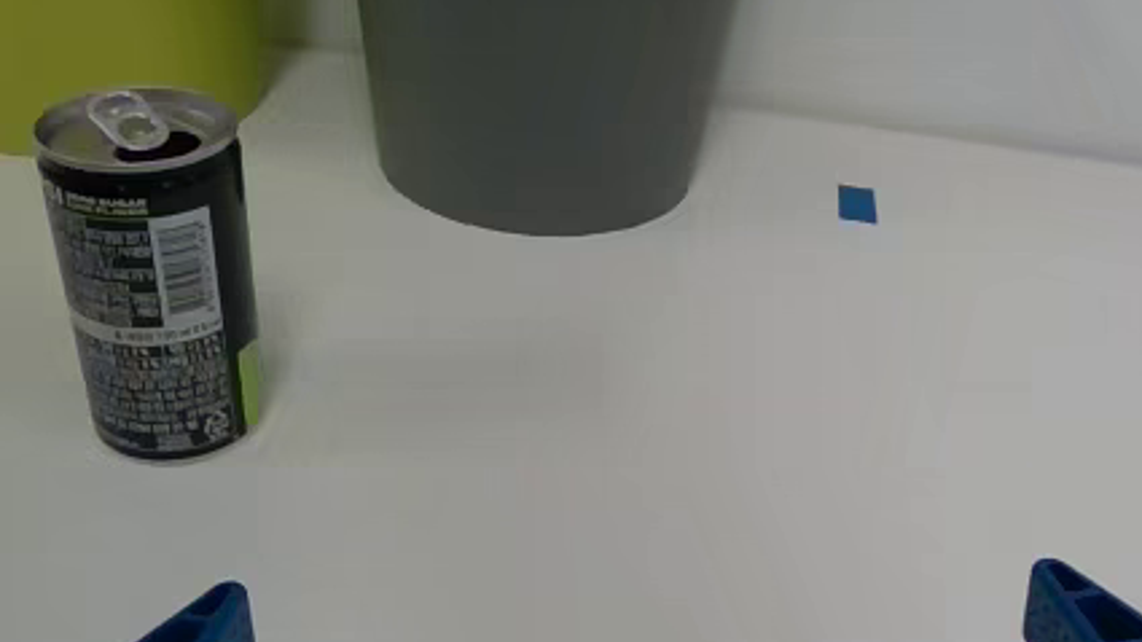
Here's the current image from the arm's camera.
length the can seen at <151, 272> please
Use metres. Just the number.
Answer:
0.110
